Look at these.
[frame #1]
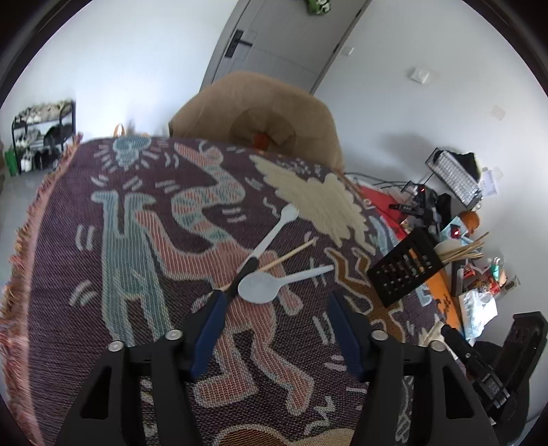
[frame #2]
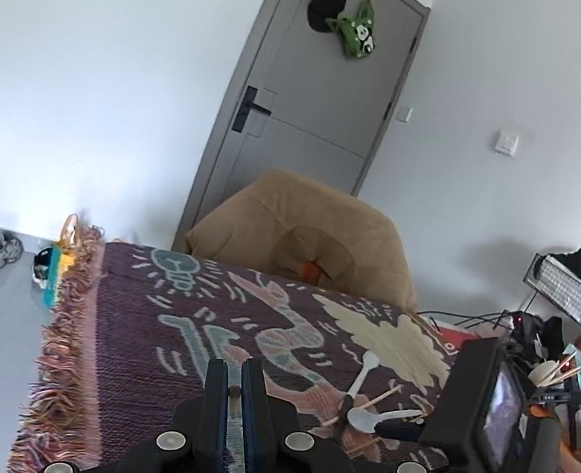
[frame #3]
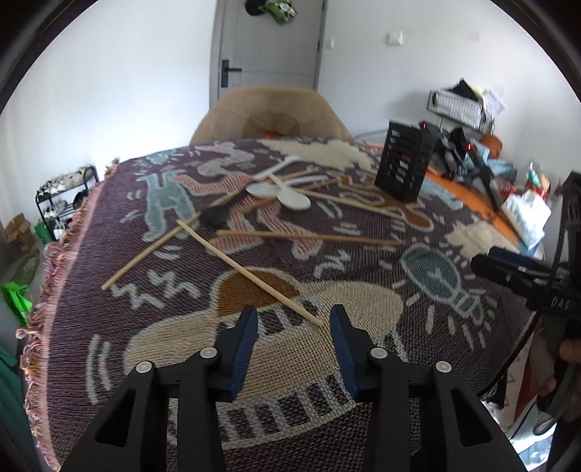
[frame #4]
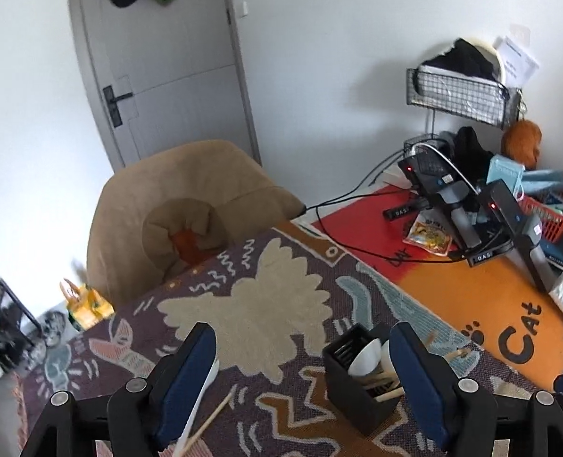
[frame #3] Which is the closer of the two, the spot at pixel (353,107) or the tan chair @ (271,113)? tan chair @ (271,113)
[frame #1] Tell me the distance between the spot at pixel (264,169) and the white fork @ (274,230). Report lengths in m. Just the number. 0.167
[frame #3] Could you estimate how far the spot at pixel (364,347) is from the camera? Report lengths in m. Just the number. 0.081
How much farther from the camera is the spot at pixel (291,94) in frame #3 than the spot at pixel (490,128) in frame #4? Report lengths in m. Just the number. 0.139
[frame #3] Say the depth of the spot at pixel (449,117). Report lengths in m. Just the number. 0.567
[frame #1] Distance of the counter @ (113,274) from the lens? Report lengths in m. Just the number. 0.162
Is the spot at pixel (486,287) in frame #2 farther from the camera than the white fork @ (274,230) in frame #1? yep
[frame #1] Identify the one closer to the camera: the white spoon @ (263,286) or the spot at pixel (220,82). white spoon @ (263,286)
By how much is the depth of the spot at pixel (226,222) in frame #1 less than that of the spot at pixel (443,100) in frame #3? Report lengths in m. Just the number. 0.277
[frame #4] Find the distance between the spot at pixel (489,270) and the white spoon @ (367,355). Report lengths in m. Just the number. 0.365
